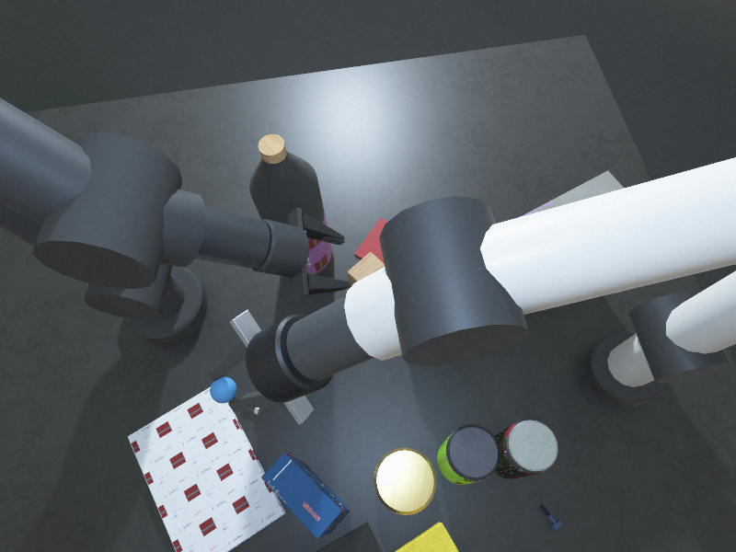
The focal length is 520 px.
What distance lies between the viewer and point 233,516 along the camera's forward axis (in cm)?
70.2

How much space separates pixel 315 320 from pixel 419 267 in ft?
0.373

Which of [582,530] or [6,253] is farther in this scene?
[6,253]

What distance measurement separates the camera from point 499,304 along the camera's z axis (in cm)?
30.6

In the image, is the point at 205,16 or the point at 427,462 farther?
the point at 205,16

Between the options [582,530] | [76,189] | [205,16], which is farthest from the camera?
[205,16]

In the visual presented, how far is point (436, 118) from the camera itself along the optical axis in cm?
99.0

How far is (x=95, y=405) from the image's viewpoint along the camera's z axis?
2.575 ft

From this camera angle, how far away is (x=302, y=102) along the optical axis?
1016 millimetres

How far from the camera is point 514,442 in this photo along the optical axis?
0.607 metres

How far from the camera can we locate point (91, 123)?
3.314 ft

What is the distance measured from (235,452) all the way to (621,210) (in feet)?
2.036

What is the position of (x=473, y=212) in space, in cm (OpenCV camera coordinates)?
(6.8, -4.1, 33.3)

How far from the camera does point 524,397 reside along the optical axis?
77.0 centimetres

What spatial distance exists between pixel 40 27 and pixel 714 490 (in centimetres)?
265.2

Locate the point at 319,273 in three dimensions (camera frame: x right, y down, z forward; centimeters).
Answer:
(-7.8, -0.4, 82.7)

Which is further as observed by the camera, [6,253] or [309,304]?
[6,253]

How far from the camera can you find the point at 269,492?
0.713 metres

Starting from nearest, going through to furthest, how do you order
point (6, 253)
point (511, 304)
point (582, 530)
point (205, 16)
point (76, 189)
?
point (511, 304) < point (76, 189) < point (582, 530) < point (6, 253) < point (205, 16)

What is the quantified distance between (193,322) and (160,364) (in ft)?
0.274

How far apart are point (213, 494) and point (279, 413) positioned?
138 millimetres

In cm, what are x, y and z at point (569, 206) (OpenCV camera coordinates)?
(12.7, -4.4, 32.5)

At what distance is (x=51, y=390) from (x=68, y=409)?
1.79 inches
